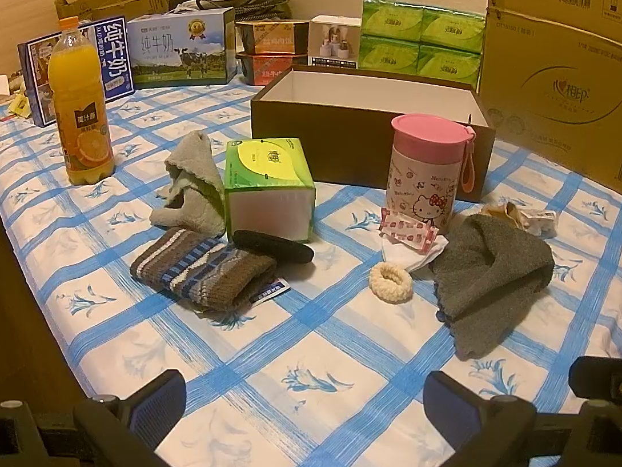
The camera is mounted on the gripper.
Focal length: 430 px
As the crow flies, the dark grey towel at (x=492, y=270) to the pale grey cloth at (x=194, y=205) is 33.7 cm.
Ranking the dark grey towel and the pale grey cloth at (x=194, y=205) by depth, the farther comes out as the pale grey cloth.
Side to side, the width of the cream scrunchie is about 4.9 cm.
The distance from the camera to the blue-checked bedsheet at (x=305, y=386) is 34.8 cm.
